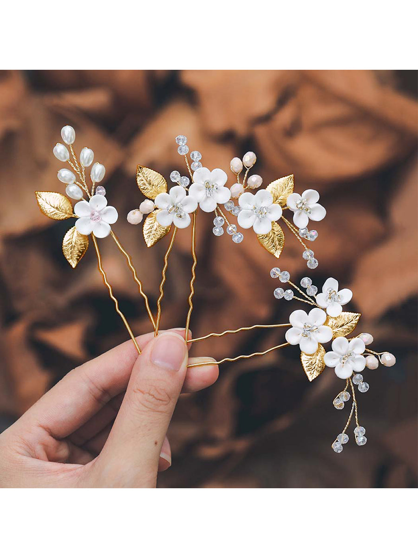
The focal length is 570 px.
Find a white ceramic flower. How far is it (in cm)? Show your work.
Position in the image: (308, 329)
Edge pixels: (290, 344), (326, 315)
Size in the image = √((326 - 290)² + (344 - 315)²) = 46 px
Real size ≈ 1.8 cm
Depth = focal length · real size / size in the image = 570 · 1.8 / 46 = 22.3 cm
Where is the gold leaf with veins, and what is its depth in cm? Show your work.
Position in the image: (74, 246)
Edge pixels: (73, 267), (75, 228)
Size in the image = √((75 - 73)² + (267 - 228)²) = 39 px
Real size ≈ 1.5 cm
Depth = focal length · real size / size in the image = 570 · 1.5 / 39 = 21.9 cm
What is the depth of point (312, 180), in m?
0.286
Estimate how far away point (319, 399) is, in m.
0.296
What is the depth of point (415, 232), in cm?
29.4
